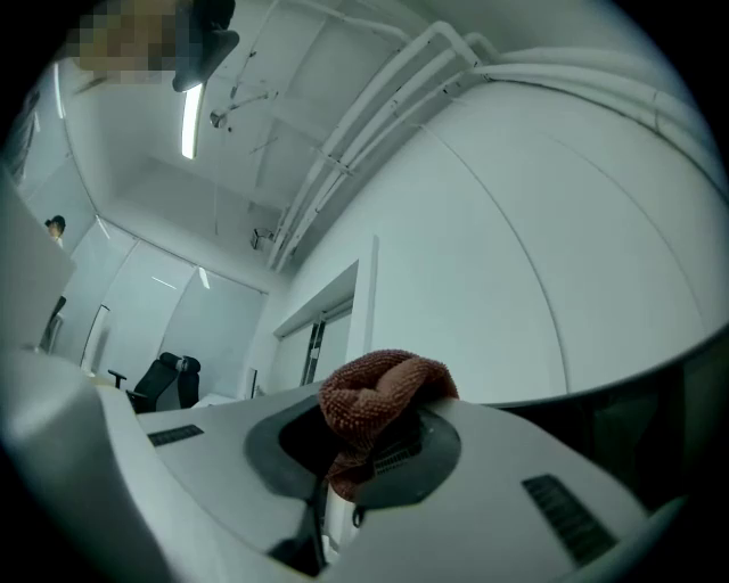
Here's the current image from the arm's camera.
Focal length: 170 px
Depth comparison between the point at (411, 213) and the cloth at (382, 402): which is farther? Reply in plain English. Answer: The point at (411, 213) is further away.
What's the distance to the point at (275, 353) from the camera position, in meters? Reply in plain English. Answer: Estimated at 2.329m.
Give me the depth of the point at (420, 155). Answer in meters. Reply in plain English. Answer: Roughly 0.767m from the viewpoint.
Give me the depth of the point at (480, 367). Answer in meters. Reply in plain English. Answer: Approximately 0.263m.
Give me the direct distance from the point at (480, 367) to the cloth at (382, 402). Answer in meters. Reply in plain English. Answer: Straight line: 0.313m.
